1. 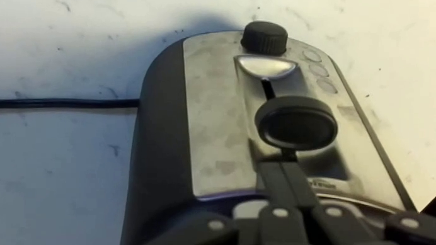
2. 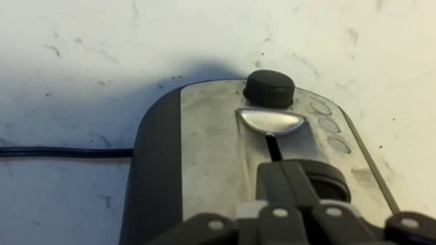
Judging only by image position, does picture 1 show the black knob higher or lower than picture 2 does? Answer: Higher.
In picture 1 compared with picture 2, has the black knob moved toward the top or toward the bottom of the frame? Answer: Toward the top.
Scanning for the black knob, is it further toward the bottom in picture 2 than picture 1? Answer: Yes.
